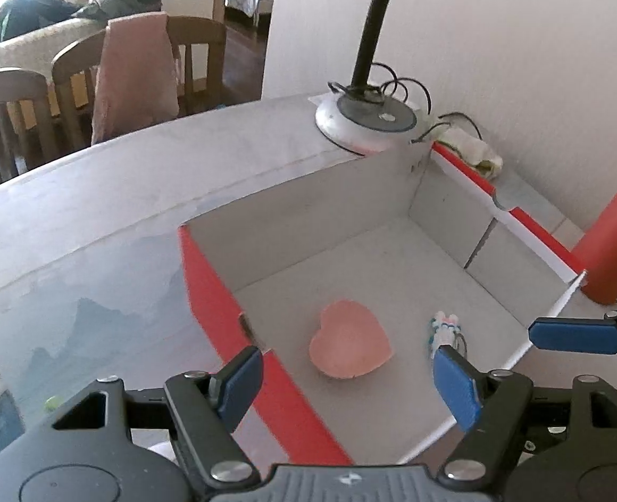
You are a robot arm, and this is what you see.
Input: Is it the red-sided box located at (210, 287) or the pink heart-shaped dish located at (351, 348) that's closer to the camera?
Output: the red-sided box
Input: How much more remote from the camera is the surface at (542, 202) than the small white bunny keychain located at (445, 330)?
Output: ~20.3 centimeters
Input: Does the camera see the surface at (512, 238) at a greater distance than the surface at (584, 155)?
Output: no
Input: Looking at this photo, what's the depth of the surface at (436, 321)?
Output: ~35.6 centimeters
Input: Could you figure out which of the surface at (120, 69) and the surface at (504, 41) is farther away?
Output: the surface at (120, 69)
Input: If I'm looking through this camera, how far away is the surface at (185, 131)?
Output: ~53.0 centimeters
